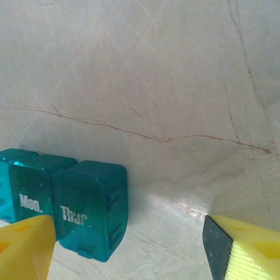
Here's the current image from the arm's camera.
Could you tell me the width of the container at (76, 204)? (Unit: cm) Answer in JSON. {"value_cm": 3.4}
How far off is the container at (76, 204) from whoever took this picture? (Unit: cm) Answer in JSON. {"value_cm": 9.8}
